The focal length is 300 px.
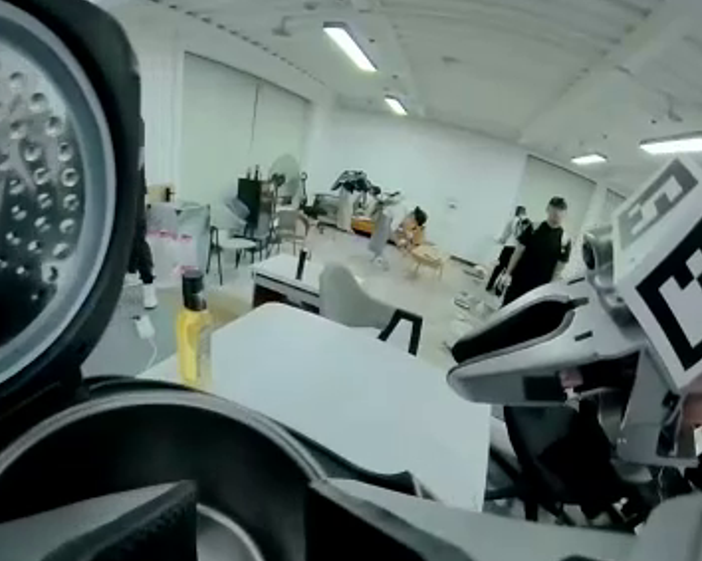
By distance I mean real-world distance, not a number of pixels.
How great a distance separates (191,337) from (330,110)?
20.928ft

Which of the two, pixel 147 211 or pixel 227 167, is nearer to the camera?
pixel 147 211

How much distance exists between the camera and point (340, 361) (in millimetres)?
625

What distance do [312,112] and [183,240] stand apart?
422.6cm

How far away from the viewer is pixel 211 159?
3528 mm

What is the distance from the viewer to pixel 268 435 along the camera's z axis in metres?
0.19

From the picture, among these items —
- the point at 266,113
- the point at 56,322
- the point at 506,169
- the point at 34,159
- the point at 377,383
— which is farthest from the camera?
the point at 506,169

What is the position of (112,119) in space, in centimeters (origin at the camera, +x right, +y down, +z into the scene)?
(-14.2, -11.3, 14.6)

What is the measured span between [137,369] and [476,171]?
584.0 centimetres

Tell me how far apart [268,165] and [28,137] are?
16.856ft

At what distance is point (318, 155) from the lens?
5.93m

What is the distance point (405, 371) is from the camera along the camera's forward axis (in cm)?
65.6

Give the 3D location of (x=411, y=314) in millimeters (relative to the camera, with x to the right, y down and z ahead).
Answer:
(240, 129, 1225)

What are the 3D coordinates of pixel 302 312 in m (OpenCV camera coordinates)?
(-0.126, 0.083, 0.790)

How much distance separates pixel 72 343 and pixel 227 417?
0.444 feet

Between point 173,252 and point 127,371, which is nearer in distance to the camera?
point 127,371

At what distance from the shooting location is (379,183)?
5865 mm

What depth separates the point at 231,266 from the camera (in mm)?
3422

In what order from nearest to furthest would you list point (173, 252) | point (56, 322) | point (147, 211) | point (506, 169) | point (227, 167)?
point (56, 322)
point (173, 252)
point (147, 211)
point (227, 167)
point (506, 169)

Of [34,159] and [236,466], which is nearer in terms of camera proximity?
[34,159]

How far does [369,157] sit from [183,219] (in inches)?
159.42

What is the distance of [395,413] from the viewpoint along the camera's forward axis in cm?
52.3

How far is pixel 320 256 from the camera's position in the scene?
441.2 centimetres
